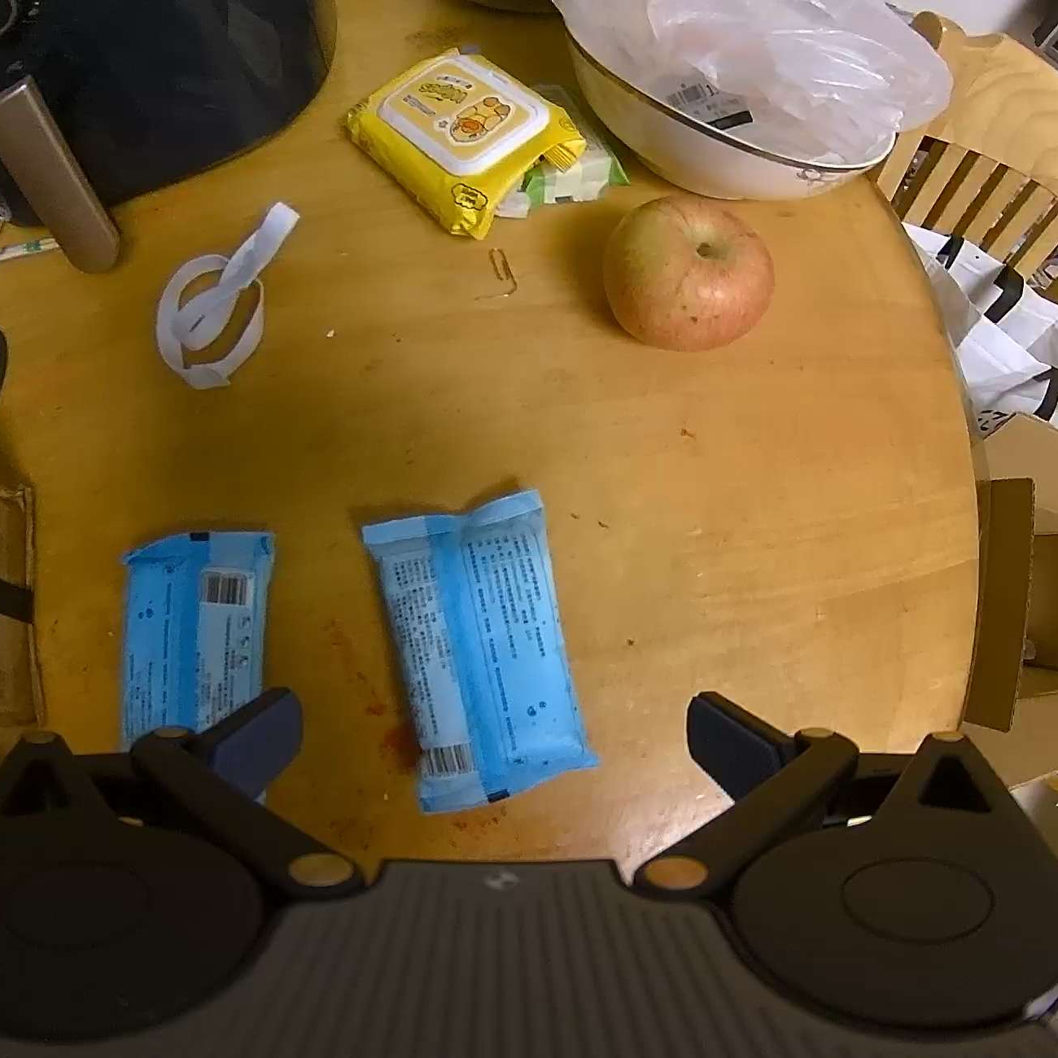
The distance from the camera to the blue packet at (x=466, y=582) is 24 centimeters.
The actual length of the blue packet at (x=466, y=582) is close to 12 centimeters.
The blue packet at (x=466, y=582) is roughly 7 centimeters across.
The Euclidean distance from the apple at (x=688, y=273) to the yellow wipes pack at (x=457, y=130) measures 14 centimeters.
